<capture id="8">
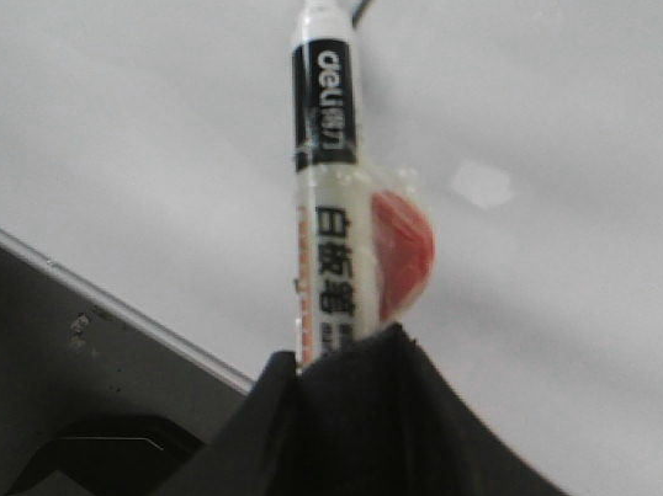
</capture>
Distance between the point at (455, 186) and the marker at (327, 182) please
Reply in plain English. As the crow flies, the point at (455, 186) to the marker at (327, 182) is 11.5 cm.
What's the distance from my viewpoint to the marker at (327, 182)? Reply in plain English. From the look of it, the marker at (327, 182) is 11.6 cm from the camera.
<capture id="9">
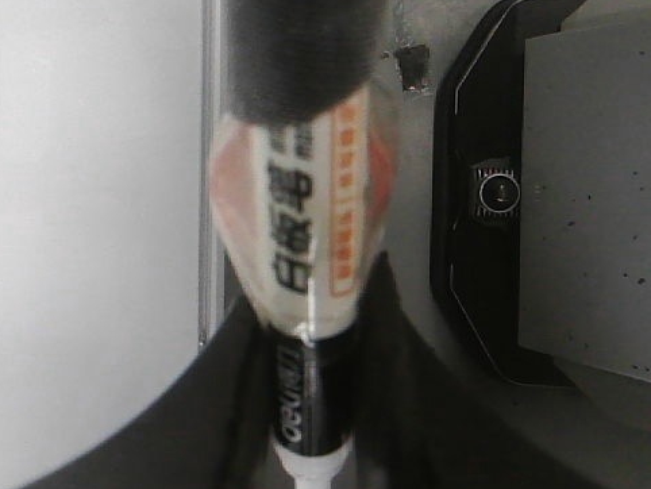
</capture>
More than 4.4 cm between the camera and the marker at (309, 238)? yes
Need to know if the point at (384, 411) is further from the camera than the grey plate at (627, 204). no
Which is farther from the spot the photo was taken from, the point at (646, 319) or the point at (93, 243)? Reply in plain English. As for the point at (646, 319) and the point at (93, 243), the farther away is the point at (646, 319).
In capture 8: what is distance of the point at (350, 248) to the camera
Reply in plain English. From the look of it, the point at (350, 248) is 11.3 cm from the camera.
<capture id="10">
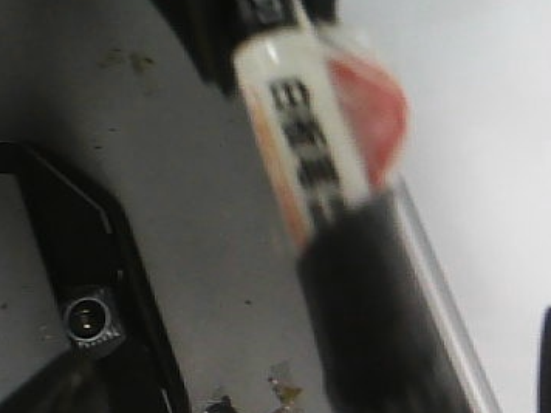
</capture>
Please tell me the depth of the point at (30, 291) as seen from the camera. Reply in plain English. From the look of it, the point at (30, 291) is 78.8 cm from the camera.
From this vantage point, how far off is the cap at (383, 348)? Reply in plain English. The cap at (383, 348) appears at a camera distance of 10.4 cm.
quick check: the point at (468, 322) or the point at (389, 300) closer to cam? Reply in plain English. The point at (468, 322) and the point at (389, 300) differ in depth, and the closer of them is the point at (389, 300).
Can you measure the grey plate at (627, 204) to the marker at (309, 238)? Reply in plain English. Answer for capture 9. The vector from the grey plate at (627, 204) to the marker at (309, 238) has a length of 58.4 cm.
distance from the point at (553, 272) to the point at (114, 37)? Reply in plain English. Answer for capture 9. The point at (553, 272) and the point at (114, 37) sit about 61.3 cm from each other.
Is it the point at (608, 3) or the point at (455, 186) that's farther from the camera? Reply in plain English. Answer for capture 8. Between the point at (608, 3) and the point at (455, 186), the object deeper in the scene is the point at (455, 186).
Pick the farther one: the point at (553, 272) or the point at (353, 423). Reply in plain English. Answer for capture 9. In terms of distance to the camera, between the point at (553, 272) and the point at (353, 423) the larger belongs to the point at (553, 272).
